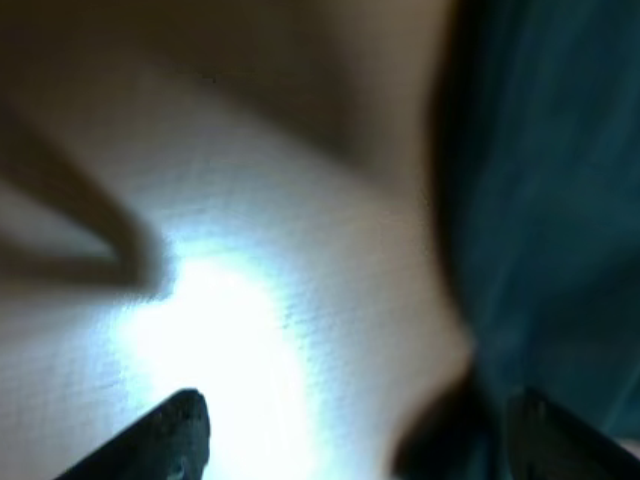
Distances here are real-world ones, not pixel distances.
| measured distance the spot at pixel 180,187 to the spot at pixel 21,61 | 4 cm |
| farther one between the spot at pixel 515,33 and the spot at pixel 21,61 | the spot at pixel 515,33 |
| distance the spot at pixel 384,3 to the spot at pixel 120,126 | 6 cm |
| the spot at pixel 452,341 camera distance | 16 cm |
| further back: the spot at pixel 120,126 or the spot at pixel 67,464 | the spot at pixel 67,464 |
